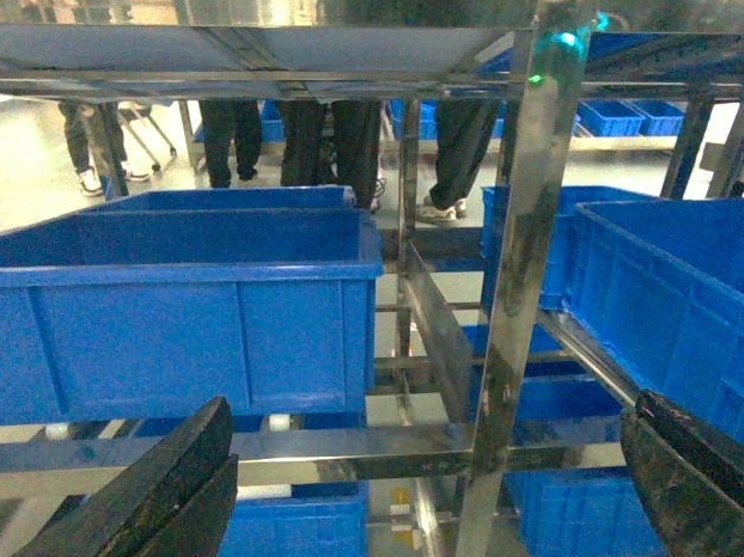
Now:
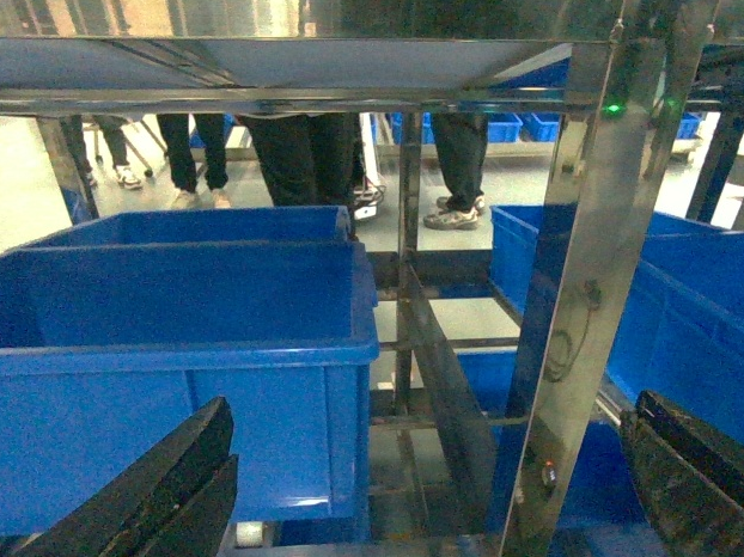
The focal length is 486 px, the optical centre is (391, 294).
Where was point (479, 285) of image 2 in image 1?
[471, 259]
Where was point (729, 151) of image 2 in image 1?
[696, 138]
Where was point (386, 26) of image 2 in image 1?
[391, 19]
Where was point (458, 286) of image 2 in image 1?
[453, 260]
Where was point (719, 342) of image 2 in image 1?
[653, 274]
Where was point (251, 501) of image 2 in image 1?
[279, 396]
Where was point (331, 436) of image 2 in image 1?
[345, 341]
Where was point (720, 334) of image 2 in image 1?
[653, 267]
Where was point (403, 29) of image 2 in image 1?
[401, 21]
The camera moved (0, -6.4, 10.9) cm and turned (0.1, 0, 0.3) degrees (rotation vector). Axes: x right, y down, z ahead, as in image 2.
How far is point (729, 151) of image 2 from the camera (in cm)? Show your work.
In image 1: (696, 138)
Lens distortion: small
Corrected for the turn = (696, 138) rotated by (-0.1, 0, -0.3) degrees = (695, 137)
Disparity in x = 695 - 729 = -34 px
Pixels from centre = 695 - 391 = 304 px
Depth = (focal length · move right - pixels from centre · move ahead) / disparity = (486 · 0 - 304 · 10.9) / (-34) = (0 - 3313.6) / (-34) = -3313.6 / (-34) = 97.5 cm
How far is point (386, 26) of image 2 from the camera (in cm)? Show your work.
In image 1: (391, 19)
Lens distortion: small
Corrected for the turn = (391, 19) rotated by (-0.1, 0, -0.3) degrees = (390, 20)
Disparity in y = 20 - 26 = -6 px, too small to triangulate
Depth ≈ 17.5 cm
